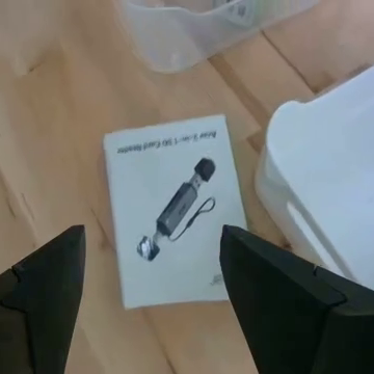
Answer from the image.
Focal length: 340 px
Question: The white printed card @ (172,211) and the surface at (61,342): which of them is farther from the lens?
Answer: the white printed card @ (172,211)

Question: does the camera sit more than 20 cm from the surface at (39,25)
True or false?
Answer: true

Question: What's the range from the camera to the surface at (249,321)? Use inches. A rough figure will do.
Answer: 4 in

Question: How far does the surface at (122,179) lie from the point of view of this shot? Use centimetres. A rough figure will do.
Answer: 23 cm

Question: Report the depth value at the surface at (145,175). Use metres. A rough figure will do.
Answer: 0.23 m

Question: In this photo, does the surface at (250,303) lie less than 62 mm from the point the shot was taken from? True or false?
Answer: false

